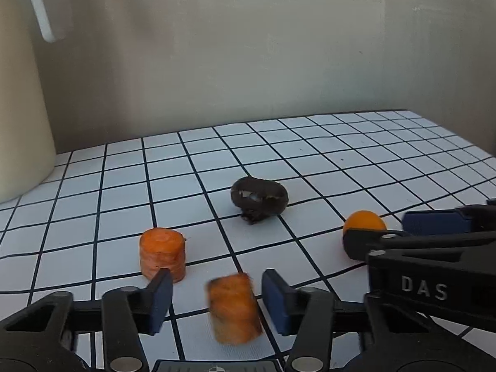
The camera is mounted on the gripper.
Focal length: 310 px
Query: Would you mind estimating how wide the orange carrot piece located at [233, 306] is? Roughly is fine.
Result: about 2 cm
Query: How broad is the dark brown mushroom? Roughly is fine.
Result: about 4 cm
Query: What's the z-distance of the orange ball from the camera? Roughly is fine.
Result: about 19 cm
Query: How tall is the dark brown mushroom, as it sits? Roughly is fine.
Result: about 3 cm
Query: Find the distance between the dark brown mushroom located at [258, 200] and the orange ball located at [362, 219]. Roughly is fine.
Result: about 7 cm
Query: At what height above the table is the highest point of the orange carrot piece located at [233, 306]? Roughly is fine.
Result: about 4 cm
